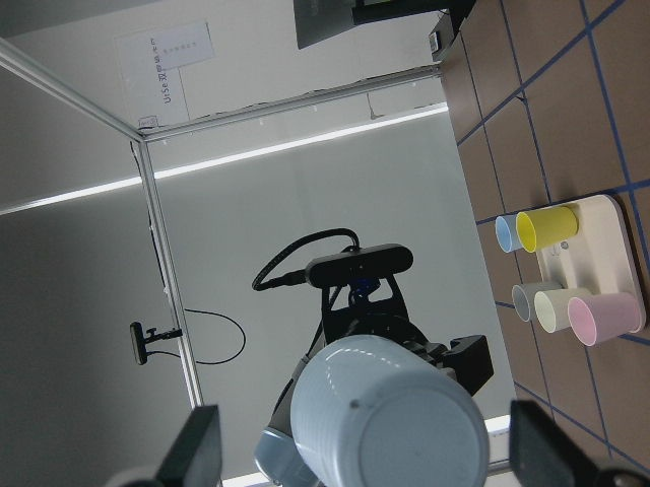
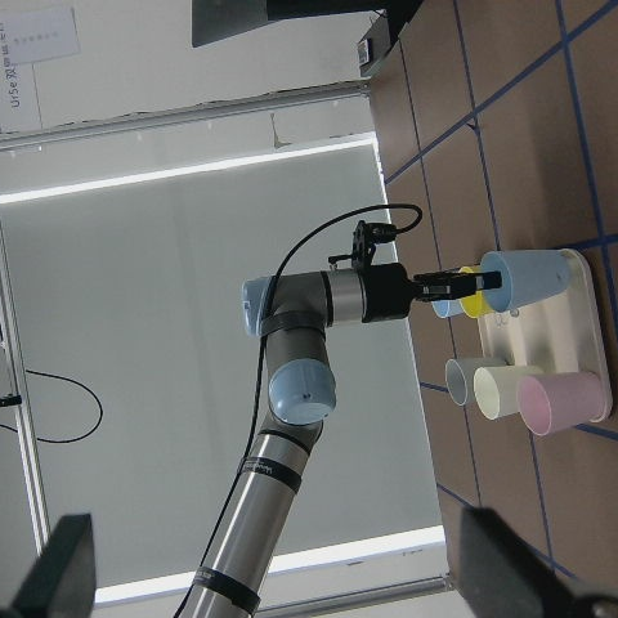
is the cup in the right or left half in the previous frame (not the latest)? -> right
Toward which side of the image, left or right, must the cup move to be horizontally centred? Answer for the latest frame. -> left
